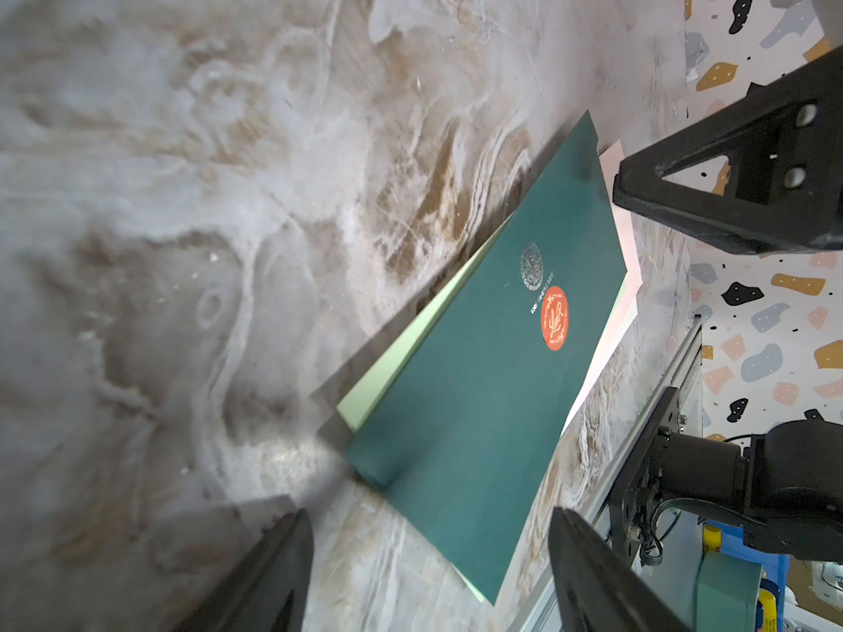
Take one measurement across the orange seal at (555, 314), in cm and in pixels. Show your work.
Physical span: about 3.1 cm
Opposite edges: (555, 286), (555, 350)
Span in pixels = 350 - 286 = 64 px
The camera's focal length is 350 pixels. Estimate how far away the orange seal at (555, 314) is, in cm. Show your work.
Distance from the camera = focal length * physical span / span in pixels = 350 * 3.1 / 64 = 17.0 cm
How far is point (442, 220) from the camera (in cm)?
13.3
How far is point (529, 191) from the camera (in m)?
0.164
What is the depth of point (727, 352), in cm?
54.6
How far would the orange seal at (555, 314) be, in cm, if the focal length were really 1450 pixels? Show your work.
Distance from the camera = focal length * physical span / span in pixels = 1450 * 3.1 / 64 = 70.2 cm
